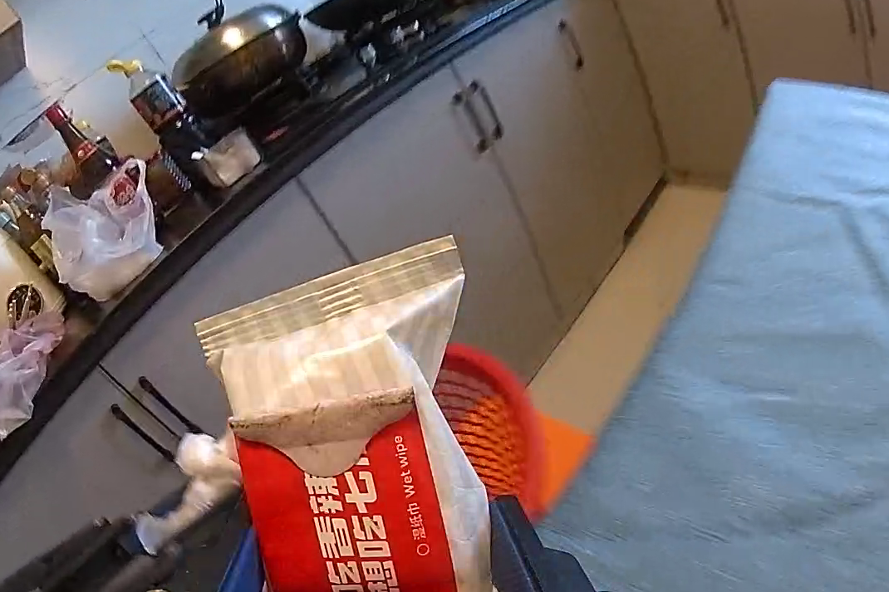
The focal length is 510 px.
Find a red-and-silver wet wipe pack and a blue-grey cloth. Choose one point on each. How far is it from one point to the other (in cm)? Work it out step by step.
Red-and-silver wet wipe pack: at (365, 493), depth ≈ 10.6 cm
Blue-grey cloth: at (775, 384), depth ≈ 17.9 cm
Gap in the image plane ≈ 18.5 cm
Depth gap = 17.9 − 10.6 = 7.3 cm
Total distance = √(gap in the image plane² + depth gap²) = √(18.5² + 7.3²) = 19.9 cm
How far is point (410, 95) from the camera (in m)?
0.781
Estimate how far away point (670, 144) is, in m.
1.313
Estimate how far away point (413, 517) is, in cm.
10.6
